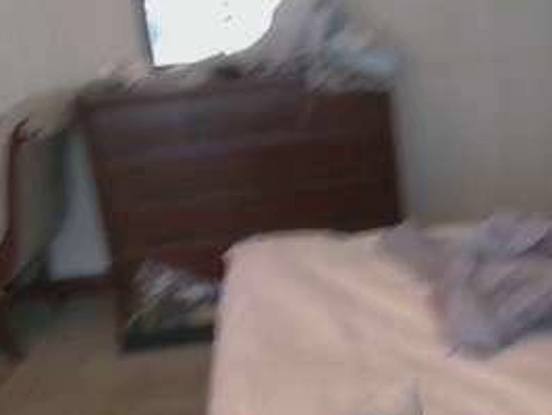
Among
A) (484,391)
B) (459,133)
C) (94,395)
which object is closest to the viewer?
(484,391)

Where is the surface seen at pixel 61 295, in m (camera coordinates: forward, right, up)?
(3.632, -0.914, -0.388)

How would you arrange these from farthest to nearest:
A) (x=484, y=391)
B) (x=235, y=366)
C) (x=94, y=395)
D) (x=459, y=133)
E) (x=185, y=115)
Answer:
1. (x=459, y=133)
2. (x=185, y=115)
3. (x=94, y=395)
4. (x=235, y=366)
5. (x=484, y=391)

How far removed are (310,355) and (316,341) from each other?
0.171 feet

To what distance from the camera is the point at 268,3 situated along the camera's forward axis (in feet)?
11.283

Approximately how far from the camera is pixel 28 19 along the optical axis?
347.7cm

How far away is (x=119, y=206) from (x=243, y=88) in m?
0.639

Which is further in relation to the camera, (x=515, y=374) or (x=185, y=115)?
(x=185, y=115)

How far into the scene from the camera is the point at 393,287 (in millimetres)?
1366

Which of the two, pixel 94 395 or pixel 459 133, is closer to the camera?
pixel 94 395

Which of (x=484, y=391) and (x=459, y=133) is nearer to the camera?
(x=484, y=391)

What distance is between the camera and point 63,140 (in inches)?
133.40

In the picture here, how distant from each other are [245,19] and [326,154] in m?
0.726

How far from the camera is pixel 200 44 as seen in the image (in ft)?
11.370

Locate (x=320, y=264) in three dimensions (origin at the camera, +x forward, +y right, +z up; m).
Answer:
(1.520, 0.087, -0.107)

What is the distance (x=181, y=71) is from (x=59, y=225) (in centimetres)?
82.0

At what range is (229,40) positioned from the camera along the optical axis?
11.363 feet

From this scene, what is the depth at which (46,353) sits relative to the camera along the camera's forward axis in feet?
9.912

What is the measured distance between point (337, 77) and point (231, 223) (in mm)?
672

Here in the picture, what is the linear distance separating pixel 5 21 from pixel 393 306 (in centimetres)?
268.2

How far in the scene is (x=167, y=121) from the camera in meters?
3.078

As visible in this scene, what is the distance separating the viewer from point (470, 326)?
42.29 inches

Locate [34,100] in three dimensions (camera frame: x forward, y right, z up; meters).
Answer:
(2.940, -0.810, 0.356)
